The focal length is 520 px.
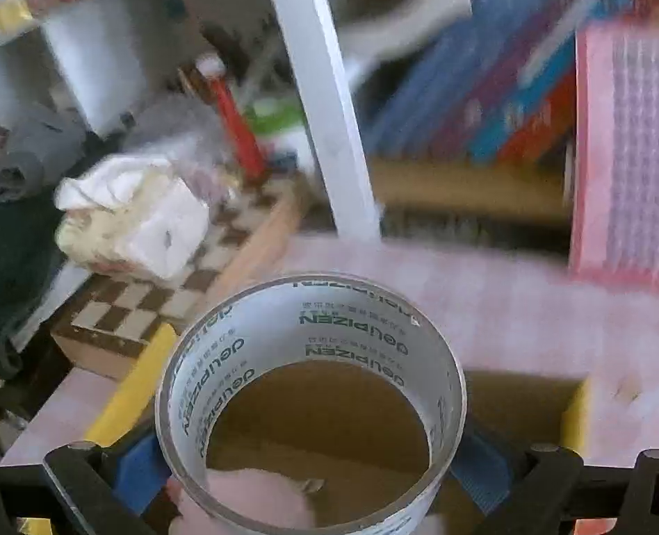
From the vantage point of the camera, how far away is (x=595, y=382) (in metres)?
0.335

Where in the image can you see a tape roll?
(311,362)

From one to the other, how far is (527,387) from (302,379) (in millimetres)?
120

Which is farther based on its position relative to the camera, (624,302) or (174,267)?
(174,267)

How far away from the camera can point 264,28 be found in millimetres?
617

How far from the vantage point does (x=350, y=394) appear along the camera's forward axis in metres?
0.270

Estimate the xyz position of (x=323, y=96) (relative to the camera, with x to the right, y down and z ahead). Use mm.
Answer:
(-5, -150, 439)

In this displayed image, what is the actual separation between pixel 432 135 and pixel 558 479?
1.565 ft

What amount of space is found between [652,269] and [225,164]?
43.9 cm

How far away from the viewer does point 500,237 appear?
496mm

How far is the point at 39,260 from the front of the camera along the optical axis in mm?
496

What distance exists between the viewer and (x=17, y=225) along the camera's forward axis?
510 mm

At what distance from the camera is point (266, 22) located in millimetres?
622

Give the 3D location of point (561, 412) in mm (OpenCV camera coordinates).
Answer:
(108, 66, 217)

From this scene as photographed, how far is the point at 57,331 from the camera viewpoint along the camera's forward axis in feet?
1.451

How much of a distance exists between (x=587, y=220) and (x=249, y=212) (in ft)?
1.046

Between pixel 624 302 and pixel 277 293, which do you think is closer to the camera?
pixel 277 293

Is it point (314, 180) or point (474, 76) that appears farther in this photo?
point (314, 180)

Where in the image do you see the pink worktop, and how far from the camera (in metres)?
(502, 308), 0.412 metres

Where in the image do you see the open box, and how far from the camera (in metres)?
[523,398], 0.221 metres
